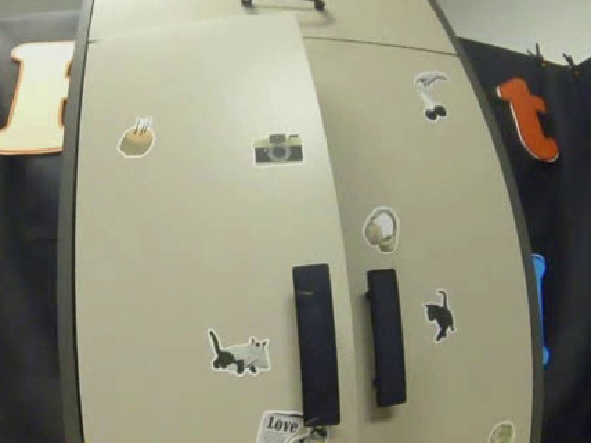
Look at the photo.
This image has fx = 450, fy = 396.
### Work out which of the spot at pixel [161, 280] and the spot at pixel [511, 265] is closer to the camera.
spot at pixel [161, 280]

### The spot at pixel [341, 86] farther than the spot at pixel [303, 119] by in mm? Number only.
80

### From the spot at pixel [161, 280], how far is the spot at pixel [303, 119] in mm? Number only.
221

### how far is it the spot at pixel [309, 44] to the spot at pixel [511, 265]
Measure in mm. Number only.
384

### Work out how far the spot at pixel [309, 44] is from the camera's viewpoint. Measure in mm. Number only.
526

